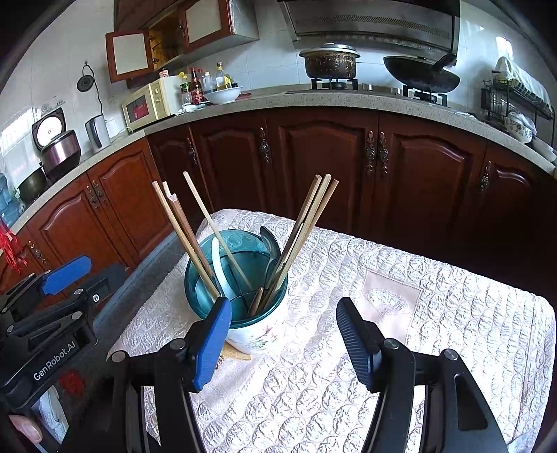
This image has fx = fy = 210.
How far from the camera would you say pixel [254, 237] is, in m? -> 0.270 meters
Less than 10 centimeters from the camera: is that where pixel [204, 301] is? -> no
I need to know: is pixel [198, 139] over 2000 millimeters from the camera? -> no
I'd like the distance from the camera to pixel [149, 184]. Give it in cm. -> 108.5 centimeters
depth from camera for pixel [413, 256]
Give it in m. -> 0.313 meters
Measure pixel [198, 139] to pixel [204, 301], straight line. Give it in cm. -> 88.4 centimeters
